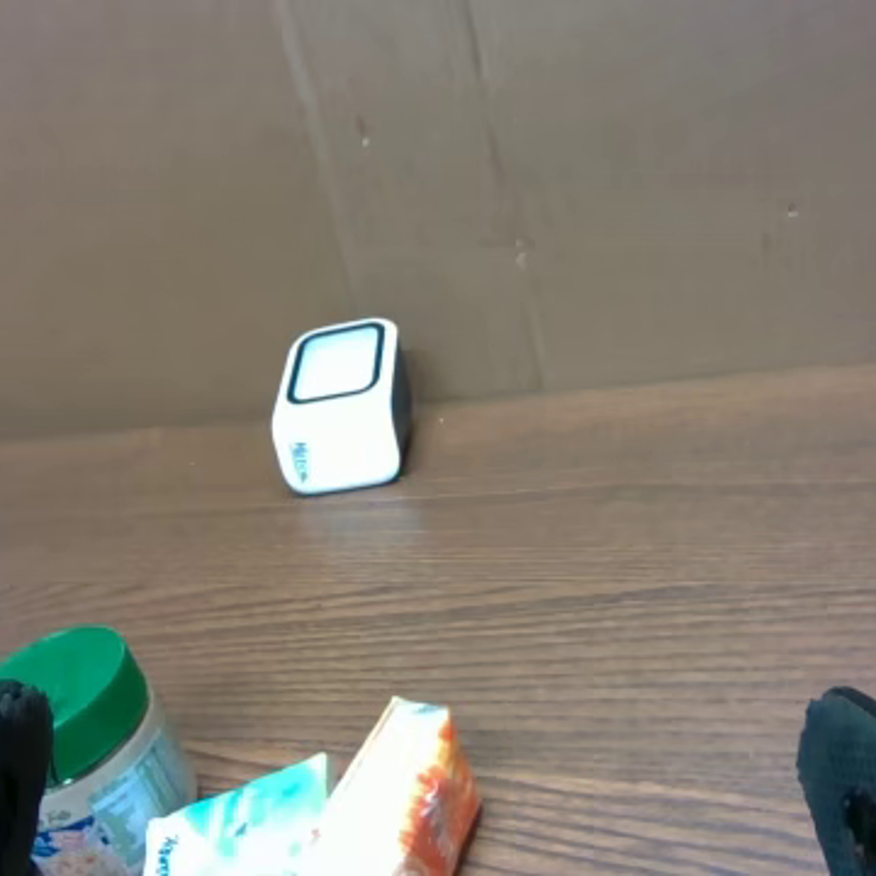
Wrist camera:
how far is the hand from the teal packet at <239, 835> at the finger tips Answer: 0.225 m.
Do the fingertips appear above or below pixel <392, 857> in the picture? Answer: Above.
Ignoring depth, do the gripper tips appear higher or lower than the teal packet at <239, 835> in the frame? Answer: Higher.
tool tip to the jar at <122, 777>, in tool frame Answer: Left: 0.112 m, down: 0.158 m and forward: 0.133 m.
